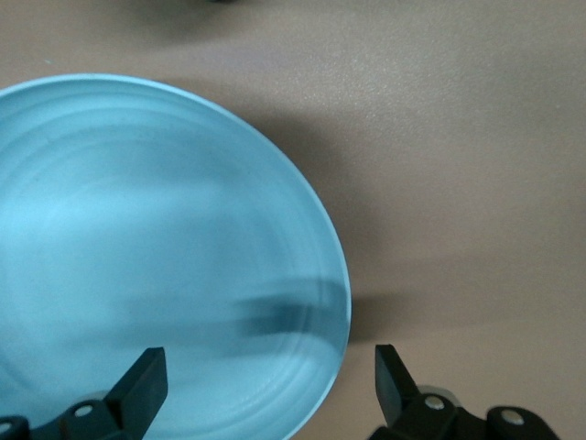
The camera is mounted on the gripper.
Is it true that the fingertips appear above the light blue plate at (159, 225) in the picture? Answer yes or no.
no
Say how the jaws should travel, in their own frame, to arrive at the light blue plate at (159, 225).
left 55 millimetres, up 57 millimetres and forward 15 millimetres
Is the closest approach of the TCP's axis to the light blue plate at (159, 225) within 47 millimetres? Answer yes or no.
no
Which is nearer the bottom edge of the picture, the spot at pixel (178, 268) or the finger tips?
the finger tips
